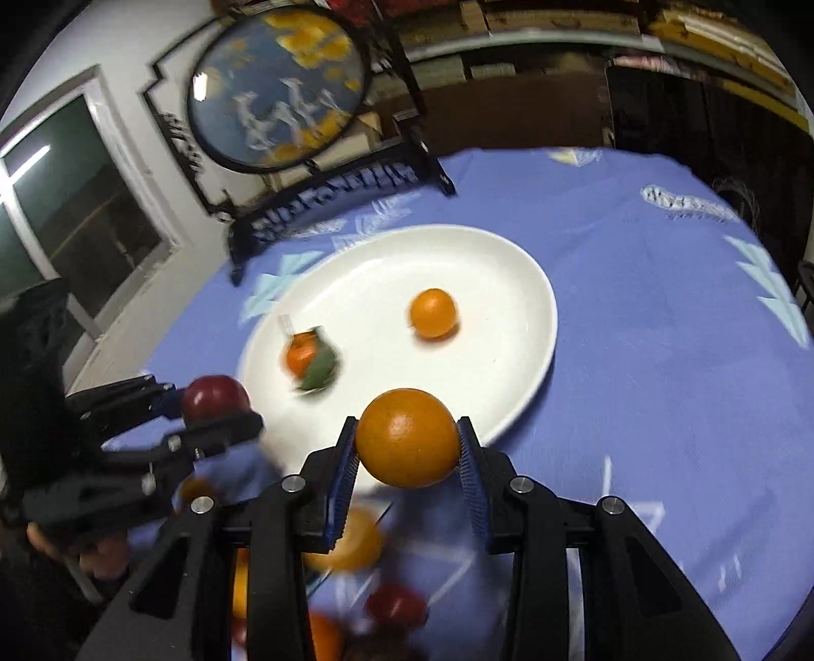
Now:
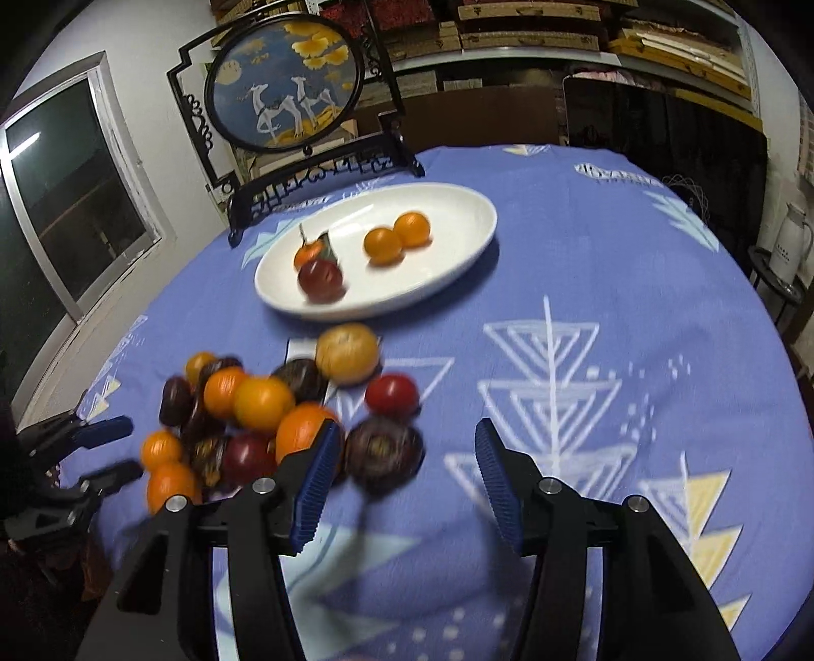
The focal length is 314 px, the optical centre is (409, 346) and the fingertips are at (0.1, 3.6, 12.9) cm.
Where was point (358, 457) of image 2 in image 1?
out of view
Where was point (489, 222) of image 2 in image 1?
[544, 311]
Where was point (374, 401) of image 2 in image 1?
[376, 613]
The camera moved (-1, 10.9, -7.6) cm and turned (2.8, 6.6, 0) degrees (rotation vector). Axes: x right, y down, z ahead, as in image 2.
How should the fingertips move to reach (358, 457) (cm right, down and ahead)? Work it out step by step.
Same point in image 1: out of view, so can't triangulate
Depth ≈ 15.3 cm
Right of the camera ≈ -2.6 cm
Down from the camera ≈ 5.7 cm
Offset = (right, down, depth) − fingertips = (-2.6, 5.7, 15.3) − (0.1, 3.6, 12.9) = (-2.7, 2.1, 2.4) cm
Is that point where the fingertips would close? no
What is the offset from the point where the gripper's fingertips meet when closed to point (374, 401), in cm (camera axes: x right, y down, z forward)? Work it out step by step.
Same point in image 1: (376, 613)
Lens distortion: too large to triangulate
Depth ≈ 17.9 cm
Right of the camera = (x − centre x) × depth / focal length = (374 − 409) × 17.9 / 314 = -2.0 cm
Down from the camera = (y − centre y) × depth / focal length = (401 − 346) × 17.9 / 314 = 3.1 cm
Offset = (right, down, depth) − fingertips = (-2.0, 3.1, 17.9) − (0.1, 3.6, 12.9) = (-2.1, -0.5, 5.0) cm
Is that point where the fingertips would close? no
